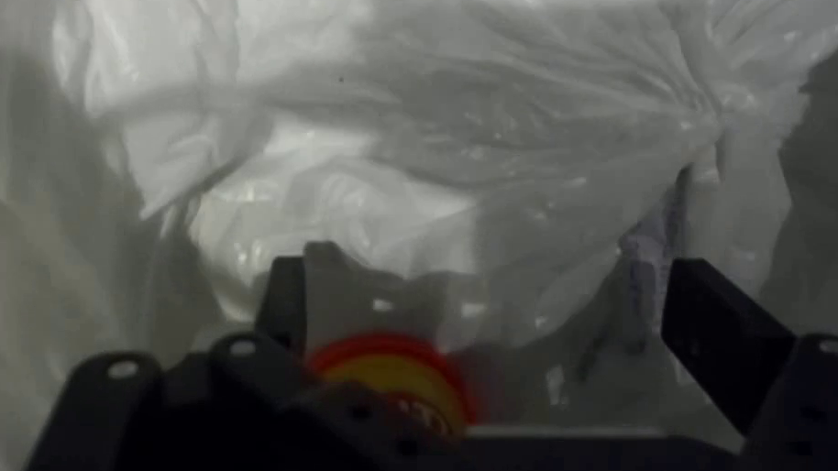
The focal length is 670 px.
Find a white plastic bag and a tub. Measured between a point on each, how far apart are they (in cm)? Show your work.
White plastic bag: at (358, 121), depth: about 16.4 cm
Tub: at (395, 376), depth: about 16.4 cm
Difference in the image plane: about 6.3 cm
Depth difference = 16.4 - 16.4 = 0.0 cm
Total distance = sqrt(difference in the image plane^2 + depth difference^2) = sqrt(6.3^2 + 0.0^2) = 6.3 cm
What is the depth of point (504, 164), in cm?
16.8
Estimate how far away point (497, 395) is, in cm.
18.5
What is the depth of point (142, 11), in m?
0.155
